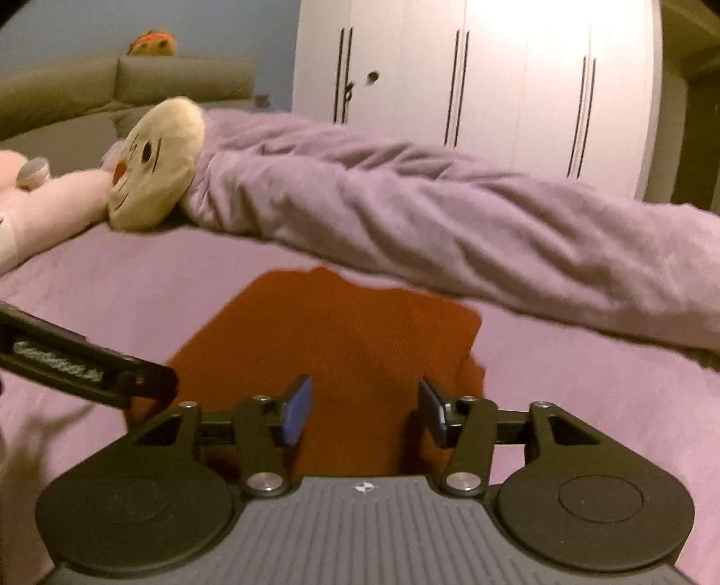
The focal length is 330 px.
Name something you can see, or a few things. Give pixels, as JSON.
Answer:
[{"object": "purple bed", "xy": [562, 404]}, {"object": "folded rust-orange garment", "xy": [341, 341]}]

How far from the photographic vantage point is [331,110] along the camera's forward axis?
84.79 inches

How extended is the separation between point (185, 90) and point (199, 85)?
0.278 ft

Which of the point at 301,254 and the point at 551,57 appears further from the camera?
the point at 551,57

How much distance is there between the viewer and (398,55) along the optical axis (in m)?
1.776

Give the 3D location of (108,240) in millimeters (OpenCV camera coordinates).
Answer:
(-502, -124, 509)

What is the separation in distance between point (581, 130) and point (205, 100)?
211.9 cm

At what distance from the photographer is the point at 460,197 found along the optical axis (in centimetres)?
44.2

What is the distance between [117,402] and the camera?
113 mm

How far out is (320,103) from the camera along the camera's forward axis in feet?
7.066

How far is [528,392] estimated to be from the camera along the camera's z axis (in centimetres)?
26.9

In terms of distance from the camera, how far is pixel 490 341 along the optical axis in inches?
13.21

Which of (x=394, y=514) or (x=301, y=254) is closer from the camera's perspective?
(x=394, y=514)

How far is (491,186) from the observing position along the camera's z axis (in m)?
0.467

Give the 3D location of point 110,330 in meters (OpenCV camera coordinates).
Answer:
(-0.281, 0.031, 0.293)

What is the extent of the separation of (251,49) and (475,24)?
1449 millimetres

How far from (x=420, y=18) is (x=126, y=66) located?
1769 mm

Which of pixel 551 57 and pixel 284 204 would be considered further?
pixel 551 57
